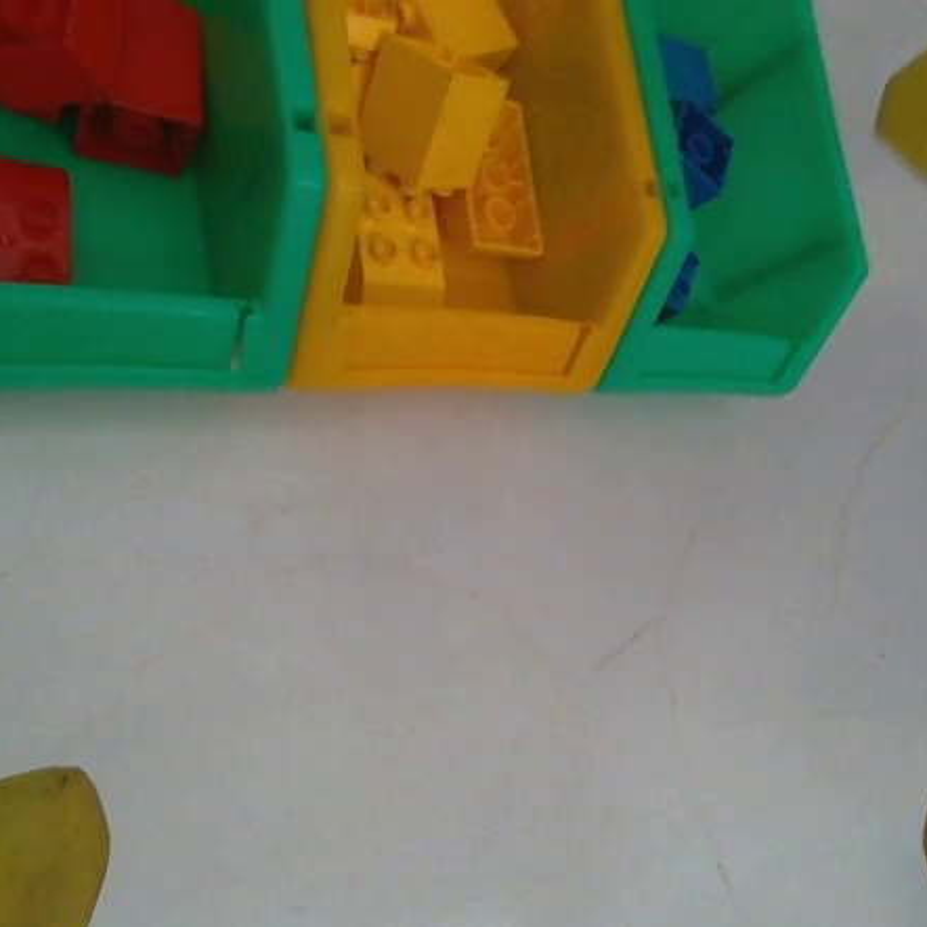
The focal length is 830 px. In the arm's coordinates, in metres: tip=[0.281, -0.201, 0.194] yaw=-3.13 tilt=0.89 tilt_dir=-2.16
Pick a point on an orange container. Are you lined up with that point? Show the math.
Orange container: pixel (439, 347)
Going straight down, the gripper lands at: (160, 750)
Offset right in the picture: about 0.065 m
Offset up in the picture: about 0.125 m
Picture right, in the arm's axes = (cos(yaw), sin(yaw)) = (cos(-3.13), sin(-3.13)) = (-1.000, -0.012)
Picture up, in the arm's axes = (-sin(yaw), cos(yaw)) = (0.012, -1.000)
Move = offset right * picture right + offset up * picture up = 0.065 * (-1.000, -0.012) + 0.125 * (0.012, -1.000) = (-0.064, -0.126) m
New position = tip + move = (0.281, -0.201) + (-0.064, -0.126) = (0.217, -0.327) m
Distance to move = sqrt((-0.064)^2 + (-0.126)^2) = 0.141 m
Lined up (within 0.02 m)? 0.141 >= 0.02, so no
